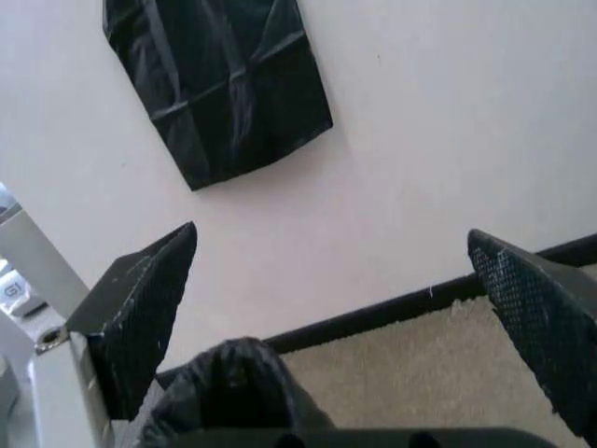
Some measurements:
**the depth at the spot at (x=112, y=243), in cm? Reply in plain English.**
From the viewpoint of this photo, the spot at (x=112, y=243) is 69.9 centimeters away.

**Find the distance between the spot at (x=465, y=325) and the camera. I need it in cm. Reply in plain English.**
The depth of the spot at (x=465, y=325) is 63.3 centimeters.

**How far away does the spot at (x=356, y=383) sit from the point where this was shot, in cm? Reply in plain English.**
The spot at (x=356, y=383) sits 66.2 centimeters from the camera.

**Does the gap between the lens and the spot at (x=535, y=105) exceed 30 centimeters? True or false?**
true

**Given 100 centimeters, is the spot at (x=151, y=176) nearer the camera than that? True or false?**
true

